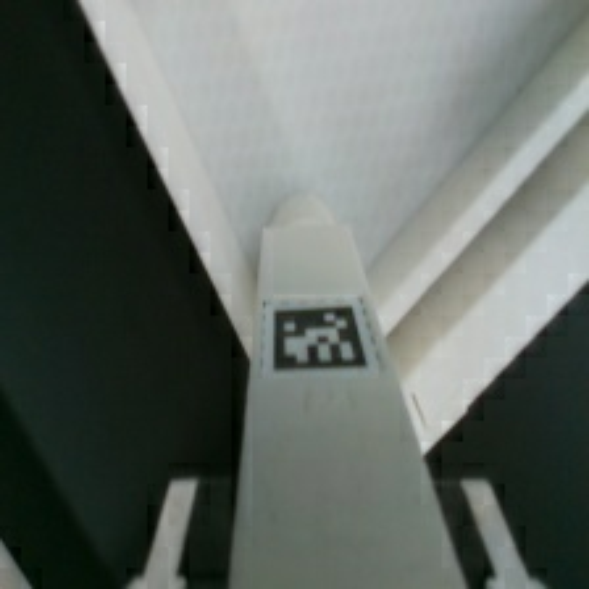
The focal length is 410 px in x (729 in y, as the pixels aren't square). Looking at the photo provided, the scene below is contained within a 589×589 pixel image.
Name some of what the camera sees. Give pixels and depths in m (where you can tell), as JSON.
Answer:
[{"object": "leg", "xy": [322, 395]}, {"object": "tabletop", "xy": [343, 106], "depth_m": 0.164}]

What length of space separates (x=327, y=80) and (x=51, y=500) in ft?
0.548

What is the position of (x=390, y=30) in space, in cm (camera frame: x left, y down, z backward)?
(-3.5, -5.6, -15.9)

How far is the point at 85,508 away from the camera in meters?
0.198

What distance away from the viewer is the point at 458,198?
15.8 cm

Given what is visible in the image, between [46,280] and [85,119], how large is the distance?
0.143 ft

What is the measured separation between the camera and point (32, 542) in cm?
20.1

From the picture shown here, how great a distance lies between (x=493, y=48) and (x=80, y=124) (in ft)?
0.531

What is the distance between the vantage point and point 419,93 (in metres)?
0.164

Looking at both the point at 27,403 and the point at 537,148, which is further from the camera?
the point at 27,403

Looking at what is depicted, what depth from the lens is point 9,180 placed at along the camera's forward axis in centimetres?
16.7

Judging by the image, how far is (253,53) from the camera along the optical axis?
0.158m

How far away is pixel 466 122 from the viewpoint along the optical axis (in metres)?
0.166

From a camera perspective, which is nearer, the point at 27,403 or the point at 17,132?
the point at 17,132

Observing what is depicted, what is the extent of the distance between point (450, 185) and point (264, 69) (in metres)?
0.078

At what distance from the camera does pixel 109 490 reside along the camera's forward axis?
19.6 cm

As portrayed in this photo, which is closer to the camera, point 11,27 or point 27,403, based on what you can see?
point 11,27

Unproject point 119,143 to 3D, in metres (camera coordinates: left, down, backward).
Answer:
(0.071, -0.033, -0.166)
